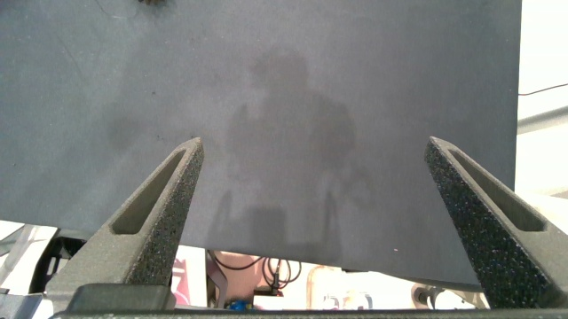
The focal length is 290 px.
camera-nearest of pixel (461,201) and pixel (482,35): pixel (461,201)
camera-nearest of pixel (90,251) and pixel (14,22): pixel (90,251)
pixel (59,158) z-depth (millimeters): 272
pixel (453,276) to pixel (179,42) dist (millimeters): 382
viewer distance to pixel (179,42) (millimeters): 299
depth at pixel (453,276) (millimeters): 306
